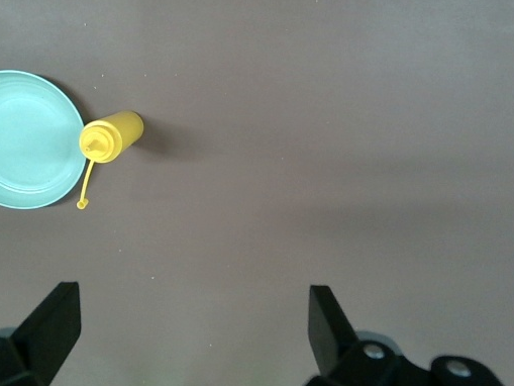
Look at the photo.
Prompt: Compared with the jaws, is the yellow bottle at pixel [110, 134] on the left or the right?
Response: For the yellow bottle at pixel [110, 134], it's left.

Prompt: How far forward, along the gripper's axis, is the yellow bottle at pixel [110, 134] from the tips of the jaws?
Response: 26.5cm ahead.

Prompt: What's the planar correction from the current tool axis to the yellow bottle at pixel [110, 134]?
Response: It's 10.9cm left and 4.7cm up in the gripper's frame.

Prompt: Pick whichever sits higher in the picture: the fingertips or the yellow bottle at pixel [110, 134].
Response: The yellow bottle at pixel [110, 134] is higher in the picture.

